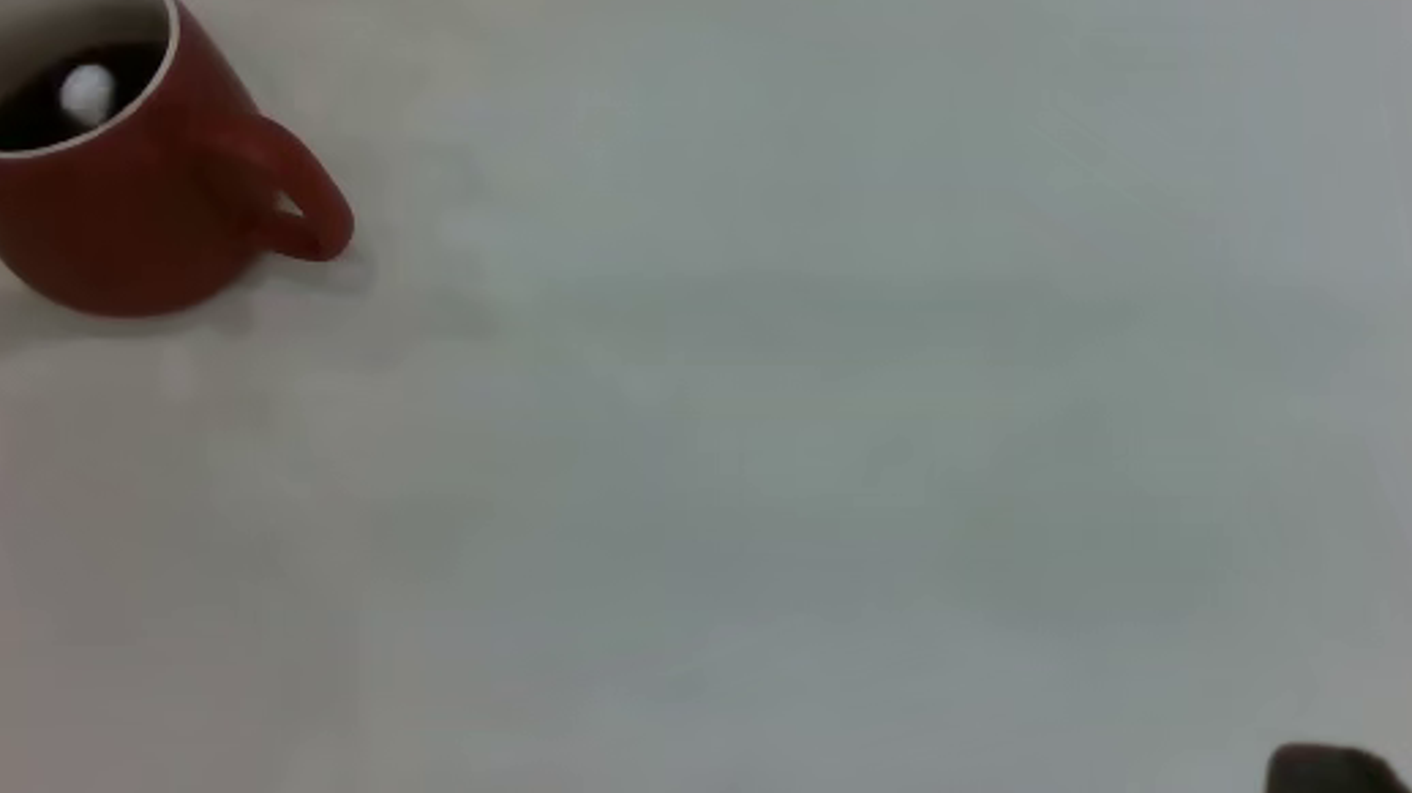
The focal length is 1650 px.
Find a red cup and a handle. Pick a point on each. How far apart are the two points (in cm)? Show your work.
Red cup: pixel (134, 216), depth ≈ 52.4 cm
Handle: pixel (254, 145), depth ≈ 52.3 cm
Gap across the image ≈ 4.4 cm
Depth gap = 52.4 - 52.3 = 0.1 cm
Total distance = √(gap across the image² + depth gap²) = √(4.4² + 0.1²) = 4.4 cm
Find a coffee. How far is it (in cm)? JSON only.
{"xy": [31, 118], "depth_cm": 55.1}
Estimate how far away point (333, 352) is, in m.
0.56
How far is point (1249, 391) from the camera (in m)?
0.55
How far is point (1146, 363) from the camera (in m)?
0.56
